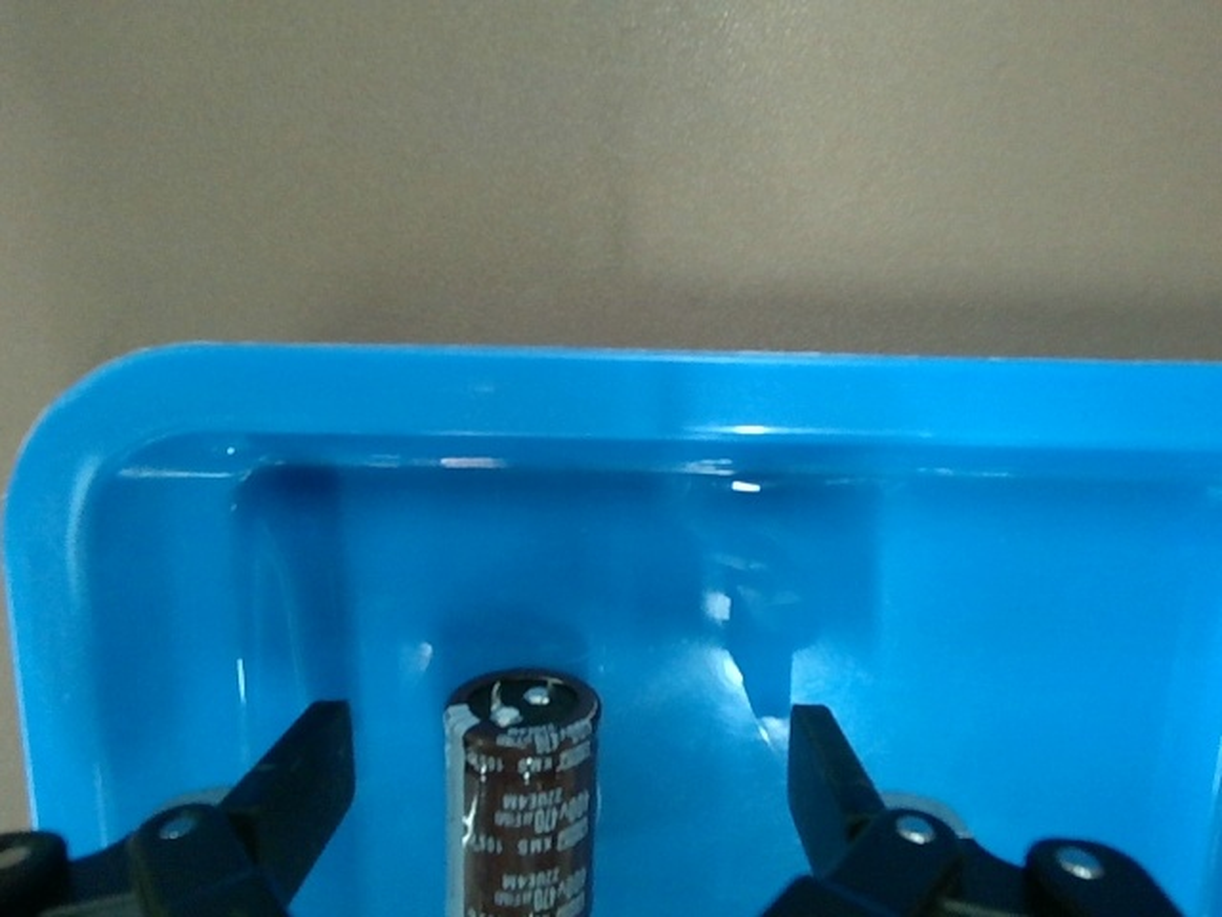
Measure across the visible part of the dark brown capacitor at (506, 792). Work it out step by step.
Real span: about 2.8 cm
Opposite edges: (449, 792), (596, 792)
Span in pixels = 596 - 449 = 147 px
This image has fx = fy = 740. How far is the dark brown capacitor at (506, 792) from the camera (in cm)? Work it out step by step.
Distance = focal length * real span / span in pixels = 740 * 2.8 / 147 = 14.1 cm
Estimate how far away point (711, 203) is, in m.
0.145
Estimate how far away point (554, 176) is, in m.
0.144
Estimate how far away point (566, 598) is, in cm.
15.5
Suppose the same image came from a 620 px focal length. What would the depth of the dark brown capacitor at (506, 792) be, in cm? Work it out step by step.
Distance = focal length * real span / span in pixels = 620 * 2.8 / 147 = 11.8 cm
